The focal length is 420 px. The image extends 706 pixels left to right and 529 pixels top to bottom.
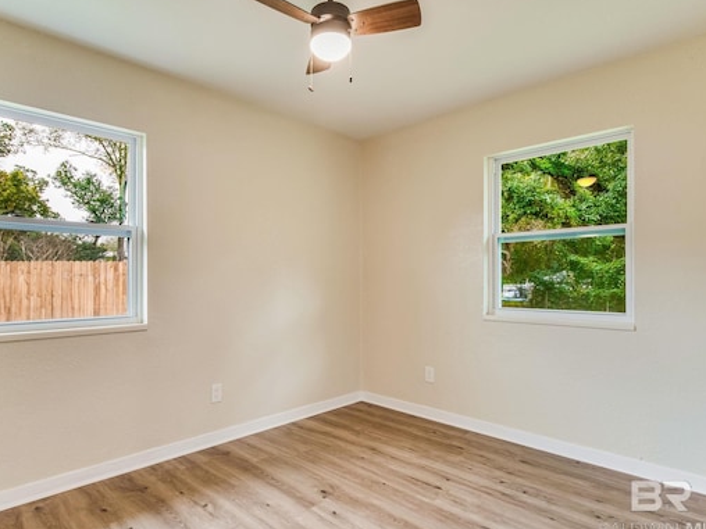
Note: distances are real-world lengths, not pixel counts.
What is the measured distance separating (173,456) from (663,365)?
312cm

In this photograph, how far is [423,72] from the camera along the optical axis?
2.84m

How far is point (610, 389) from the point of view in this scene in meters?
2.77

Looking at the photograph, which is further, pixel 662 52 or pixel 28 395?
pixel 662 52

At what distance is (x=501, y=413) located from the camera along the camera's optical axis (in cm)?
324

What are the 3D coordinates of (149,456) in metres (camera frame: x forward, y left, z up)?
(2.61, 1.32, -1.24)

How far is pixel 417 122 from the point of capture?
3.75m

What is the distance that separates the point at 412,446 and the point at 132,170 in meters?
2.69

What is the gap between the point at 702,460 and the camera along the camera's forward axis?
2472 mm

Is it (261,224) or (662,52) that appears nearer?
(662,52)

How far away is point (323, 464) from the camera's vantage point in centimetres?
269

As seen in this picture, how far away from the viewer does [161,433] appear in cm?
268

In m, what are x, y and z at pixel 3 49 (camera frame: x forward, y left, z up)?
(2.12, 1.84, 1.13)

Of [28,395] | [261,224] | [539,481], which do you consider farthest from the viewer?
[261,224]

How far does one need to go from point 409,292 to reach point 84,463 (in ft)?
8.87

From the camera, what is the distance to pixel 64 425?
7.42 feet

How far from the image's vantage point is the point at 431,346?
12.0 feet

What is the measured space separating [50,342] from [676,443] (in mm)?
3625

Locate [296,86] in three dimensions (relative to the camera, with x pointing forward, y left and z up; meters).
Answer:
(2.99, 0.41, 1.25)

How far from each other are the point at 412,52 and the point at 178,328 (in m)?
2.31

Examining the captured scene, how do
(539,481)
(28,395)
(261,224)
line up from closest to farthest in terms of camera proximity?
1. (28,395)
2. (539,481)
3. (261,224)

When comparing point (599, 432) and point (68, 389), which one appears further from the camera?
point (599, 432)

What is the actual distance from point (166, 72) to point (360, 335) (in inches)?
109
